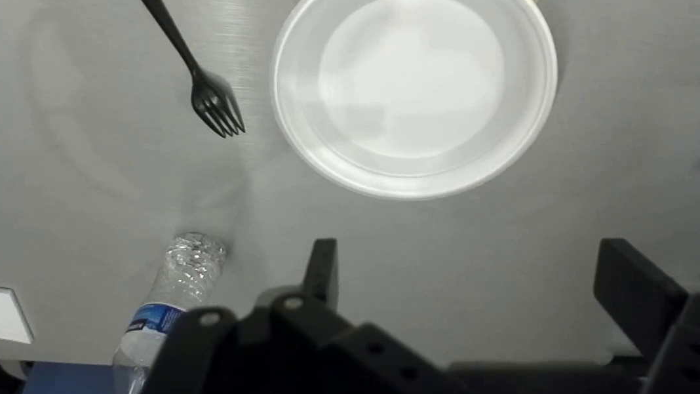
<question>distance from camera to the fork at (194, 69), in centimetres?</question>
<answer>Somewhere near 40.6 centimetres.</answer>
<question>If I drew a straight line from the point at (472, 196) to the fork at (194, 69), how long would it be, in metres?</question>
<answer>Approximately 0.283 metres.</answer>
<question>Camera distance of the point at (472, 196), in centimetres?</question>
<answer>It's about 47.8 centimetres away.</answer>
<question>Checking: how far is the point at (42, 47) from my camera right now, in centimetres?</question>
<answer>It's 41.0 centimetres away.</answer>
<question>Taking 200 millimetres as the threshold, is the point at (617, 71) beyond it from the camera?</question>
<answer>yep</answer>
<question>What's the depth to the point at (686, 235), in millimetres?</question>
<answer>Roughly 491 millimetres from the viewpoint.</answer>
